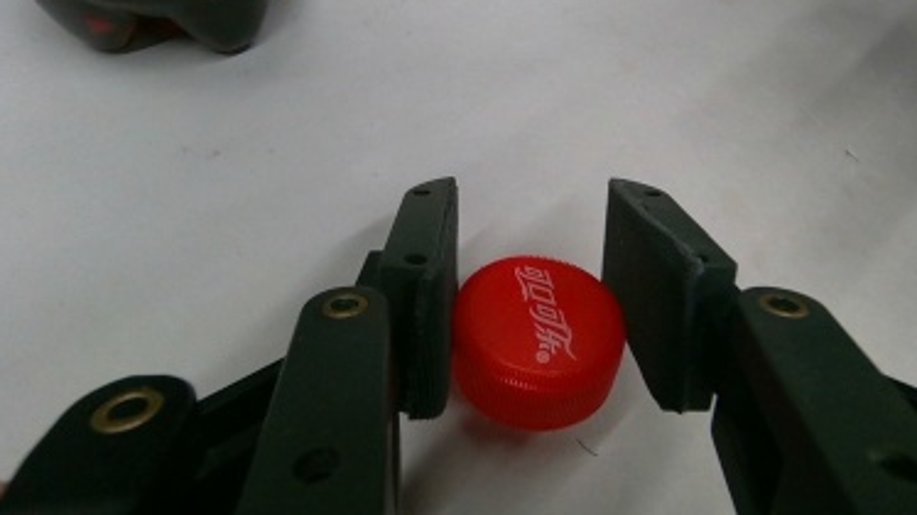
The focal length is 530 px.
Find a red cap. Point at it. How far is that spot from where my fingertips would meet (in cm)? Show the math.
Where the fingertips would meet: at (540, 256), depth ≈ 11.4 cm
Red cap: at (540, 332), depth ≈ 7.9 cm
Forward = object depth - fingertip depth = 7.9 - 11.4 = -3.5 cm
Right of the fingertips ≈ -0.3 cm
Down from the fingertips ≈ 0.9 cm
Straight-line distance = √(forward² + right² + down²) = √((-3.5)² + (-0.3)² + 0.9²) = 3.6 cm
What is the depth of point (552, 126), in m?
0.139
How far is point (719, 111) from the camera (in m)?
0.155
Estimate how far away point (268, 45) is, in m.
0.134
